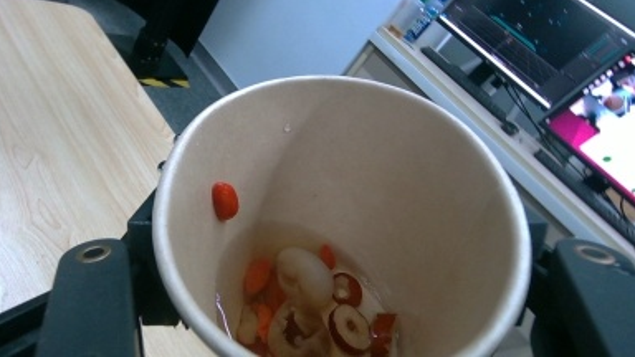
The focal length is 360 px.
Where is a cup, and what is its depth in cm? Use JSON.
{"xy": [353, 209], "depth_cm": 12.6}
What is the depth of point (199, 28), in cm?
155.0
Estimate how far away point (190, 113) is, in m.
1.574
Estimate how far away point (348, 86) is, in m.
0.100
